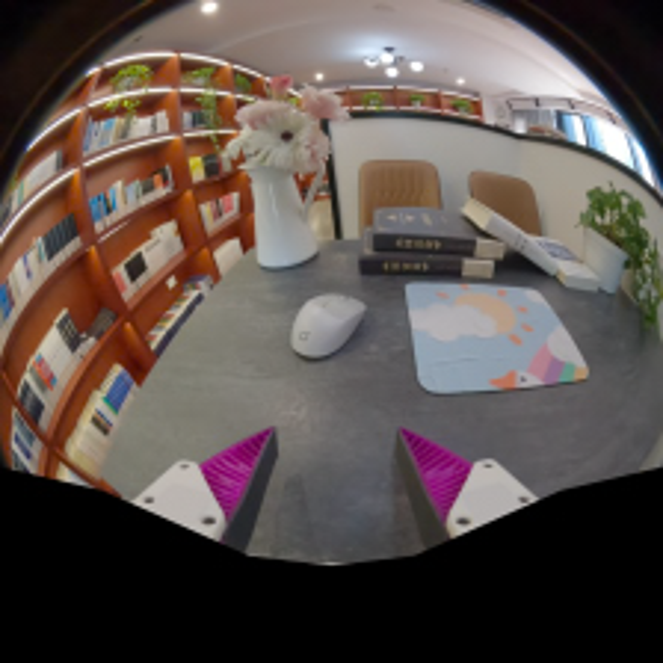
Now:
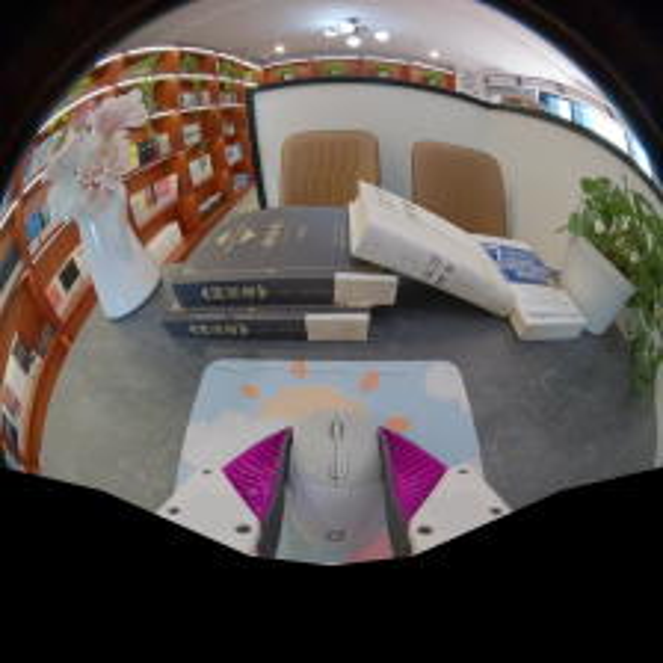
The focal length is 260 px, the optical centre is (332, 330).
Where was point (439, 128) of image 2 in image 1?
[483, 159]
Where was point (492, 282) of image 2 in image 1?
[545, 252]
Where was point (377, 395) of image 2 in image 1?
[508, 298]
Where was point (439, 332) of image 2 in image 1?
[524, 278]
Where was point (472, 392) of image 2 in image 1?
[548, 302]
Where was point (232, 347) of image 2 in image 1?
[416, 277]
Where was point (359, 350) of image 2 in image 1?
[490, 282]
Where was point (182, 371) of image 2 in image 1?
[384, 289]
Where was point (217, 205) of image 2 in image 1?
hidden
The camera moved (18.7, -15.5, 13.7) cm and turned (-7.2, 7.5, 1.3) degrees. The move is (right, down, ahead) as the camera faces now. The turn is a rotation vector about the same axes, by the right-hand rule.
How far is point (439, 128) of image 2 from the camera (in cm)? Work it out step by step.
In image 1: (483, 159)
Lens distortion: too large to triangulate
Depth by eye ≈ 82.7 cm
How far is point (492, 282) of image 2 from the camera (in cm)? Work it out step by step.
In image 1: (545, 252)
Lens distortion: too large to triangulate
Depth by eye ≈ 24.5 cm
